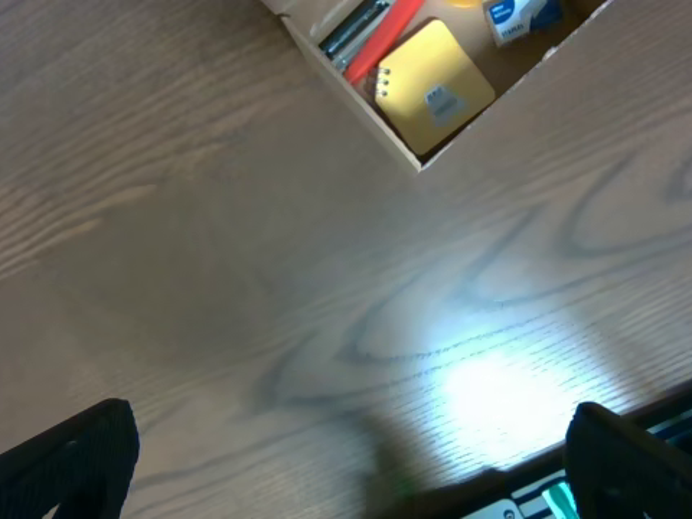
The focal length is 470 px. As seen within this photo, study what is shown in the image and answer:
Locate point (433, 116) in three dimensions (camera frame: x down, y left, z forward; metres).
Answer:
(-0.115, -0.070, 0.376)

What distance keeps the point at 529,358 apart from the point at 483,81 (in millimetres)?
236

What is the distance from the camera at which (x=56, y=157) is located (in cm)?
42.2

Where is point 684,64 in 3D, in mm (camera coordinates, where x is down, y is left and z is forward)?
(-156, -270, 370)

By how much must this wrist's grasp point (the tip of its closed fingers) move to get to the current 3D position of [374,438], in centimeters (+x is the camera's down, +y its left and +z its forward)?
(13.1, -2.7, 33.3)

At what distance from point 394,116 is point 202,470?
371 millimetres

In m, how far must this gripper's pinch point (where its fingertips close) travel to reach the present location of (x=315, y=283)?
0.322

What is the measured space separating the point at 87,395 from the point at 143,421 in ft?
0.198

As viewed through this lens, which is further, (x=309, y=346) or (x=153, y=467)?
(x=153, y=467)

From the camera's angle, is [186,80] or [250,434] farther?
[250,434]

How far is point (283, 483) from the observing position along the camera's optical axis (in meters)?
0.441

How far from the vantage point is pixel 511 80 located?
0.379 m

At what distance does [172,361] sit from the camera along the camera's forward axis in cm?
43.6

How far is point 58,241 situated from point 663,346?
54.7cm

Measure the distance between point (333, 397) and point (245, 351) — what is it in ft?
0.298

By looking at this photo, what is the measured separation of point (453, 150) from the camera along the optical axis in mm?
393

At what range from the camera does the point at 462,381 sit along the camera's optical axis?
1.361 ft

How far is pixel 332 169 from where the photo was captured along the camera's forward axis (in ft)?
1.322

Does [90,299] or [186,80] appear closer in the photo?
[186,80]

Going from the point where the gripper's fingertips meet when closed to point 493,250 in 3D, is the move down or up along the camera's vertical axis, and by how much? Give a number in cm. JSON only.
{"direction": "up", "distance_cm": 4.2}

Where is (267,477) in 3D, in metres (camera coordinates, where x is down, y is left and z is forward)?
(0.207, 0.075, 0.442)

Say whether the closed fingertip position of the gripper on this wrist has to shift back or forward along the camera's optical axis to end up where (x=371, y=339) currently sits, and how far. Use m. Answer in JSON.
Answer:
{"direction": "forward", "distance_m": 0.322}

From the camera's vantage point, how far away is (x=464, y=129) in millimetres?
378

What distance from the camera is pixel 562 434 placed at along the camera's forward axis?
1.353 ft

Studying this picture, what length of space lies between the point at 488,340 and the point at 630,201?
0.165m
